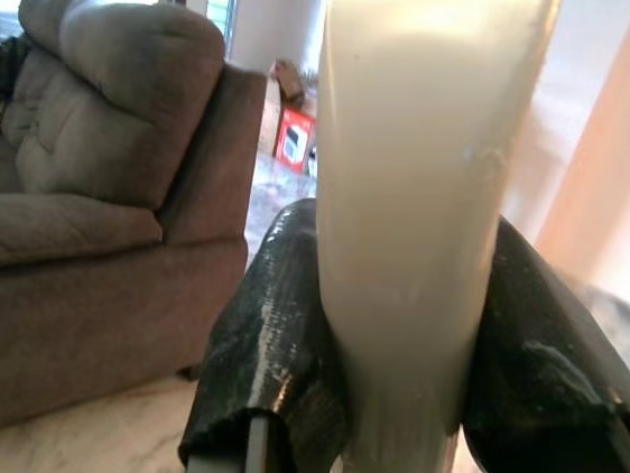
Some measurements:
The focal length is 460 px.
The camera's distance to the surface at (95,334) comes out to 89.0 centimetres.
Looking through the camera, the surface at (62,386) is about 90.3 centimetres away.
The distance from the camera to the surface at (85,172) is 86.8 centimetres.
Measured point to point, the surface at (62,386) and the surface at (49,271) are 24.7 centimetres apart.
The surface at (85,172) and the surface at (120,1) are 35.1 centimetres apart.
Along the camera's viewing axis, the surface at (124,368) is 97.4 centimetres out.
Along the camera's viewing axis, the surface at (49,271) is 81.8 centimetres out.
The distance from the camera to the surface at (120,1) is 88.9 centimetres.
